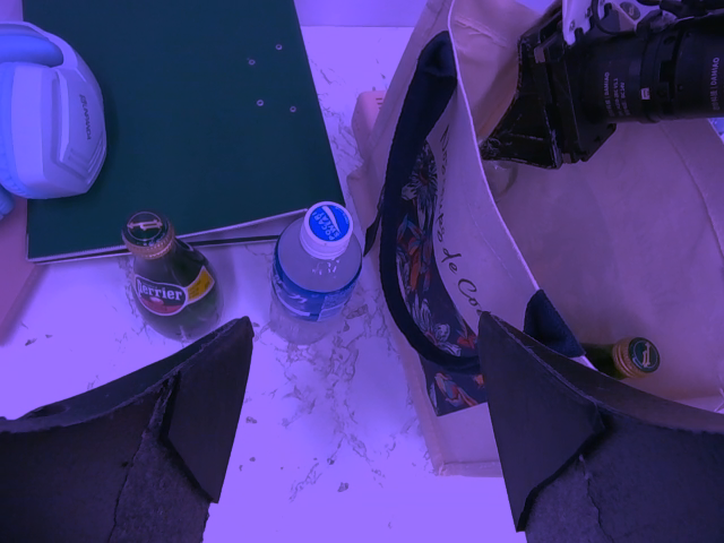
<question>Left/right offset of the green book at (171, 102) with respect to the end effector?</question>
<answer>19.8 centimetres to the left.</answer>
